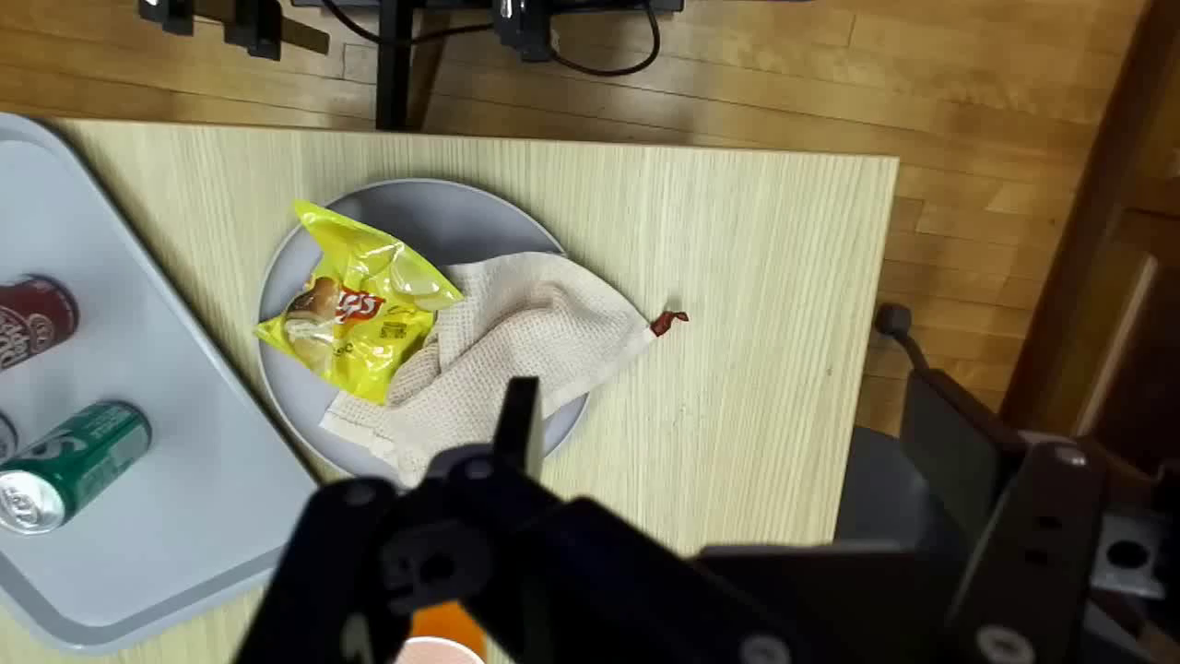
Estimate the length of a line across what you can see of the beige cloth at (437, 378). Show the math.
Physical size ≈ 25.1 cm
Endpoints: (343, 437), (601, 279)
Size in the image = √((601 - 343)² + (437 - 279)²) = 303 px
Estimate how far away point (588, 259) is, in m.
0.521
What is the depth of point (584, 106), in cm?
128.9
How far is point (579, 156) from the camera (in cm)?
49.8
